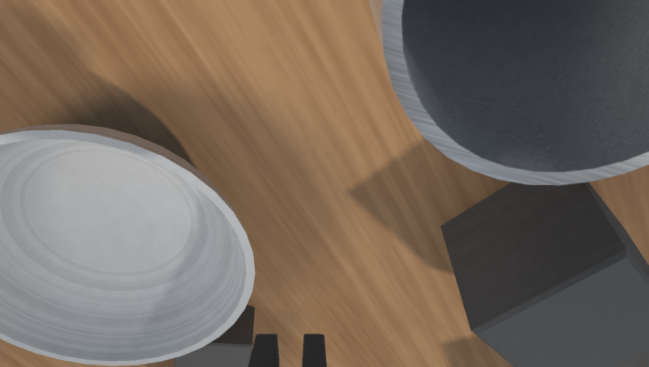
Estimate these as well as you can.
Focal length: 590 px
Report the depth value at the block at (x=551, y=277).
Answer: ~18.4 cm.
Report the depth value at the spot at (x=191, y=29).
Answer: ~18.0 cm.
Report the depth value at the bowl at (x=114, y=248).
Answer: ~22.9 cm.
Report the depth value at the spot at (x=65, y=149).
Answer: ~19.8 cm.
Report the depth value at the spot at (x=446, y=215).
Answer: ~23.1 cm.
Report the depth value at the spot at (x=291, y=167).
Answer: ~21.4 cm.
